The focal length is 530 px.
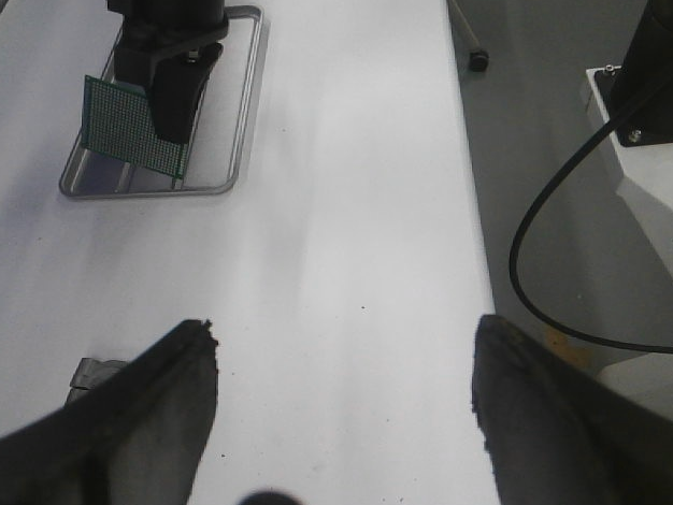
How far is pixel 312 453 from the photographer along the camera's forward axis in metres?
0.31

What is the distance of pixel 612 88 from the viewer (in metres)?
0.42

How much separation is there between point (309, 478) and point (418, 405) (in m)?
0.07

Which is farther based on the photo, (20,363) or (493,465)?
(20,363)

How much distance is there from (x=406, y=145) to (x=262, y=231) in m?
0.13

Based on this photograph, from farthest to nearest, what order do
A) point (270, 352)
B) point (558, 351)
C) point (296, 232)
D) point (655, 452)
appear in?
point (558, 351) > point (296, 232) > point (270, 352) > point (655, 452)

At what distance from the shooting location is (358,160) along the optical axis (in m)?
0.42

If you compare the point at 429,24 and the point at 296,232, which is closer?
the point at 296,232

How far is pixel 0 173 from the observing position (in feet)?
1.48

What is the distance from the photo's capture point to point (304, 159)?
423mm

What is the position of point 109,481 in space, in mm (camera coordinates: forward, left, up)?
(73, 31, -31)

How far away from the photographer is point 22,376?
35.3cm

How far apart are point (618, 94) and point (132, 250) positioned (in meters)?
0.39

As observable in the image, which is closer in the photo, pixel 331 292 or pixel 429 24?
pixel 331 292

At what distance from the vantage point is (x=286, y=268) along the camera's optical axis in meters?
0.37

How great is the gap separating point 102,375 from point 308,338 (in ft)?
0.43

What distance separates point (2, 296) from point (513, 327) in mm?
395

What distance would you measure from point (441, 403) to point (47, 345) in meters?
0.26

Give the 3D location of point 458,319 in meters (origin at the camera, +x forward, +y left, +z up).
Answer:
(0.339, -0.078, -0.043)

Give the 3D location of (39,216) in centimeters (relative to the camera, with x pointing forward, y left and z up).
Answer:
(42.2, 23.6, 2.9)

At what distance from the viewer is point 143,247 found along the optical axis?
1.299 feet

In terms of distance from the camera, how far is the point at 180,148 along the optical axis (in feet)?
1.29

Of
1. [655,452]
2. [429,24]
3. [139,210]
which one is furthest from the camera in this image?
[429,24]
